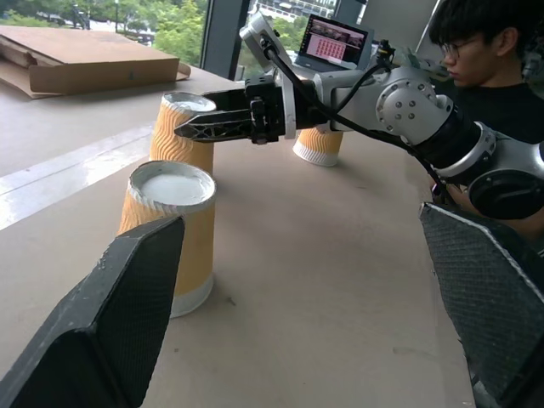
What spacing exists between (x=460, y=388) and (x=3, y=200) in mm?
368

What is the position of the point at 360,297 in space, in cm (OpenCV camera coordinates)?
(7.5, 7.9, 28.3)

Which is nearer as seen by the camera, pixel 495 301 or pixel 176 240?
pixel 495 301

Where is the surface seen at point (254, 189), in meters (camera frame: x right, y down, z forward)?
(-0.020, -0.016, 0.383)

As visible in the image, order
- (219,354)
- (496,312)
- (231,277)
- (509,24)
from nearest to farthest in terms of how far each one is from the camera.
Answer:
(496,312), (219,354), (231,277), (509,24)

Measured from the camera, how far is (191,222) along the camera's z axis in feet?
0.647

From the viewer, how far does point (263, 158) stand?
0.464 m

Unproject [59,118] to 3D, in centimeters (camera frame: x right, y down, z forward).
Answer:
(-25.7, -10.3, 39.9)

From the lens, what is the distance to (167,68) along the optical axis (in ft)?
1.990

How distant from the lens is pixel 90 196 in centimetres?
29.5

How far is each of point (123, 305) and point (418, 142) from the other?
311 millimetres

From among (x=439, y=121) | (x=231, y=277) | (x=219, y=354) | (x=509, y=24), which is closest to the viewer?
(x=219, y=354)

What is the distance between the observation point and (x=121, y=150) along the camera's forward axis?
376mm

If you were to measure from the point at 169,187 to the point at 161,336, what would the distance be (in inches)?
5.54

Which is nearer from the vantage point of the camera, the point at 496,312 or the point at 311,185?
the point at 496,312

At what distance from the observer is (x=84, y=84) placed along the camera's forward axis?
46.9 centimetres

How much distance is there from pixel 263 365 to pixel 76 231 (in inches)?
6.79

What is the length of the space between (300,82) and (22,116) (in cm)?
32.4

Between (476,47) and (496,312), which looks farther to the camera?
(476,47)

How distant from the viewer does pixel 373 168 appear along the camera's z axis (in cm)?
54.3

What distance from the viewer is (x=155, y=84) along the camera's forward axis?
604mm

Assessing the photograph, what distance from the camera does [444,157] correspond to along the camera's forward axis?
321mm
